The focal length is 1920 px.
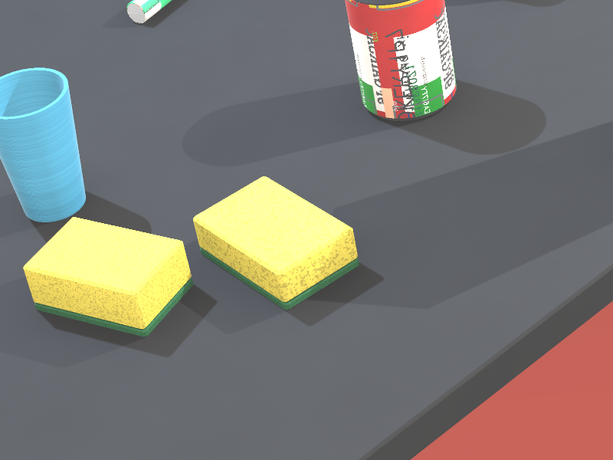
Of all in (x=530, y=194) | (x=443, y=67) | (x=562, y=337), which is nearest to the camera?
(x=562, y=337)

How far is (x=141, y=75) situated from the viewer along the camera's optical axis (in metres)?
1.593

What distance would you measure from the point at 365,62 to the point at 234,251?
21.2cm

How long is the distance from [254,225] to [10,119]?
0.644 ft

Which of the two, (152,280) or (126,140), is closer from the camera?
(152,280)

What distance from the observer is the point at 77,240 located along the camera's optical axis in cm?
134.6

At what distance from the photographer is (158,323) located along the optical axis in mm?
1316

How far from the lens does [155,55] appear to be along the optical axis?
1.616 meters

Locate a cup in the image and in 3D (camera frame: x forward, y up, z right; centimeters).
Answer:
(40, 143), at (139.2, 6.3, -19.3)

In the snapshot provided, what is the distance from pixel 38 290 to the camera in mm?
1337

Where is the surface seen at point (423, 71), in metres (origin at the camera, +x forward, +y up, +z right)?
(1.445, 0.119, 0.088)

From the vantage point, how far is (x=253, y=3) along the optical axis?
65.40 inches

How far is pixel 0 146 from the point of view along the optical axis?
1401 mm

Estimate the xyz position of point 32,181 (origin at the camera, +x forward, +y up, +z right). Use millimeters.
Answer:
(1414, 36, -202)

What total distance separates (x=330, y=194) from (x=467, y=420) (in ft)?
3.004

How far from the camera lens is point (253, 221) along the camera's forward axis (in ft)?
4.398

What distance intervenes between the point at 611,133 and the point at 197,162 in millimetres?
315

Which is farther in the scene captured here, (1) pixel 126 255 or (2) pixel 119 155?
(2) pixel 119 155
